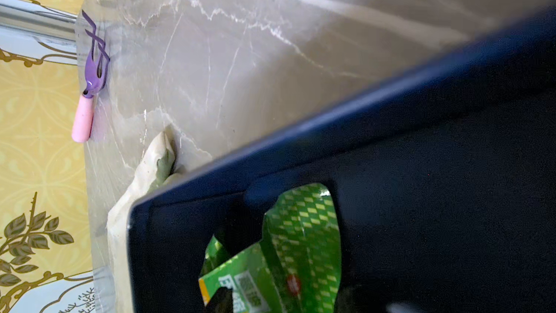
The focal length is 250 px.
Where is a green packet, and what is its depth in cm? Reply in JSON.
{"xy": [281, 276], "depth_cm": 9.6}
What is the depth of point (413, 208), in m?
0.081
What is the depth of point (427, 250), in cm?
7.9
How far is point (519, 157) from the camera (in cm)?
6.4
